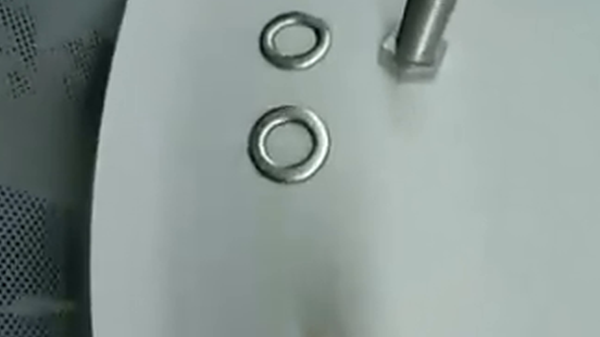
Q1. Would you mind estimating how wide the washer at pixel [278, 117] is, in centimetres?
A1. 3.6 cm

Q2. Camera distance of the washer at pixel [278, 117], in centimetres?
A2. 17.7 cm

